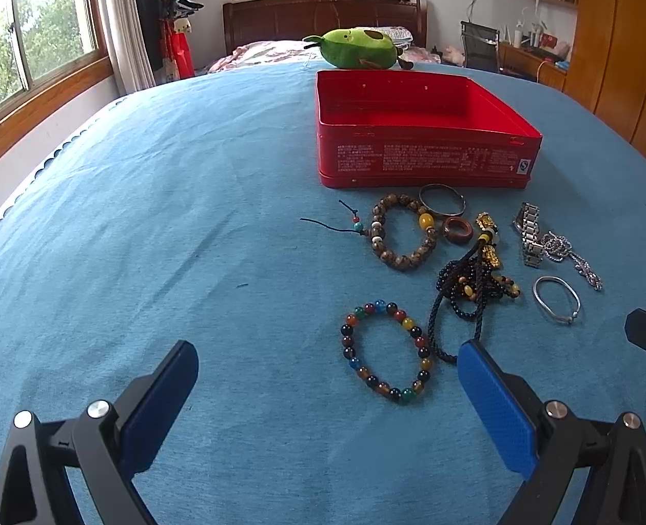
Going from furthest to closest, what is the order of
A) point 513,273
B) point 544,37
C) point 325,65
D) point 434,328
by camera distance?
point 544,37
point 325,65
point 513,273
point 434,328

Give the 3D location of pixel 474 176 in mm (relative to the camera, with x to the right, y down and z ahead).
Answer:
(162, -92, 302)

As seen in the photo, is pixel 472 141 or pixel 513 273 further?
pixel 472 141

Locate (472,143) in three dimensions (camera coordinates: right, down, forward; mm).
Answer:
(149, -118, 274)

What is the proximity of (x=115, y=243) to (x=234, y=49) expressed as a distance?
9.225ft

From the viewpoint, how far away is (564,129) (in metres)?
0.459

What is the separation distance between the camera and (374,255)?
0.251 meters

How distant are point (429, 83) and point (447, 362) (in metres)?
0.434

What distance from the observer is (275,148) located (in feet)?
1.230

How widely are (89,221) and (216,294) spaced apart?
0.729 feet

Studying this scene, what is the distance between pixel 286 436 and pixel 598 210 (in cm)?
43.3

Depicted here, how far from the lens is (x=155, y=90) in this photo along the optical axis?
2.281 ft

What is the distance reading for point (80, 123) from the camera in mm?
1223

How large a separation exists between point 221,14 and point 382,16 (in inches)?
55.80

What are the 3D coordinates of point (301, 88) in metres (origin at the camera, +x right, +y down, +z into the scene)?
(-0.043, -0.335, 0.544)

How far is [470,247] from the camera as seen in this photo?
0.834 ft

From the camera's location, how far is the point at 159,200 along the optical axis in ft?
1.029

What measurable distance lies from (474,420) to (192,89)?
81.4cm

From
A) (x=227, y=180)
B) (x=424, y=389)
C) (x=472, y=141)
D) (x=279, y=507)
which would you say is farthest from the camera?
(x=227, y=180)

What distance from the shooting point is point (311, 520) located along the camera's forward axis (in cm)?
12.7

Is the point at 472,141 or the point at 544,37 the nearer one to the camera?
the point at 472,141

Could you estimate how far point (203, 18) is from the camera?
79.58 inches
